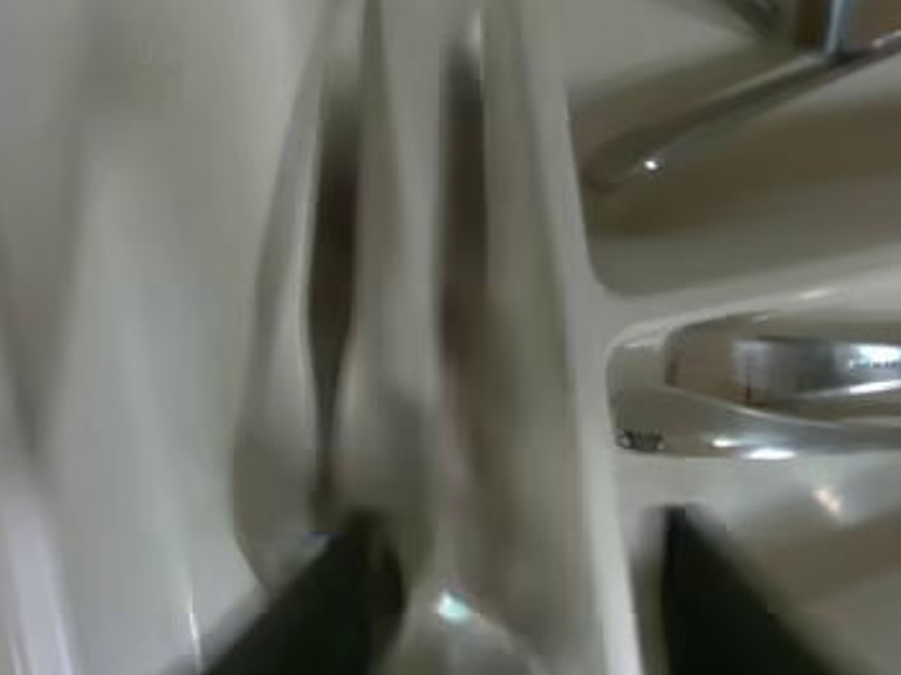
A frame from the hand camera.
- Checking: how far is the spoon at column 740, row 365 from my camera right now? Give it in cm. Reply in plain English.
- The distance between the lens and the spoon at column 740, row 365 is 19.7 centimetres.
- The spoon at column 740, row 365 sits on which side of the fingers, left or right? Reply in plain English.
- To grasp the spoon at column 740, row 365, the jaws have to slide right.
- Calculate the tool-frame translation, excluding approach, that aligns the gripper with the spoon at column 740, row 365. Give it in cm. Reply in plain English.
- The alignment correction needed for the spoon at column 740, row 365 in the gripper frame is 5.2 centimetres to the right and 3.8 centimetres down.
